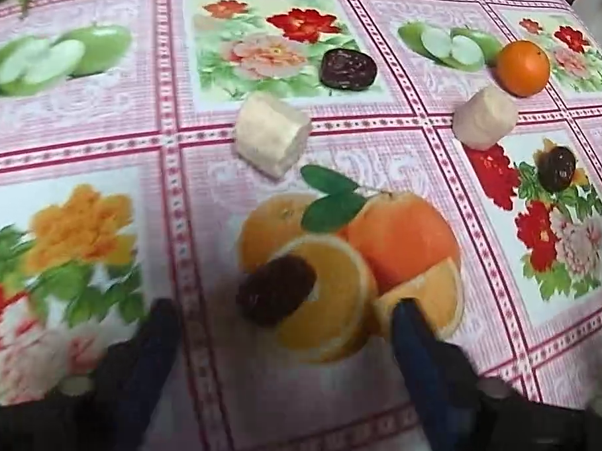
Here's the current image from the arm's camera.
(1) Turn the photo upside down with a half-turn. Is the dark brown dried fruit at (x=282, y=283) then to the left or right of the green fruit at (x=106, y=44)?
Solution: Left
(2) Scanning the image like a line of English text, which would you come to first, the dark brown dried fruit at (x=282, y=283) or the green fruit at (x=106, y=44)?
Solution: The green fruit
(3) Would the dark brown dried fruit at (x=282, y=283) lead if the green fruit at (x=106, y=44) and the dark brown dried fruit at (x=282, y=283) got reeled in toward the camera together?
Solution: Yes
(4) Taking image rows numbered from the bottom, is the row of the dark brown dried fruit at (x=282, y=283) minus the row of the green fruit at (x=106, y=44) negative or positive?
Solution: Negative
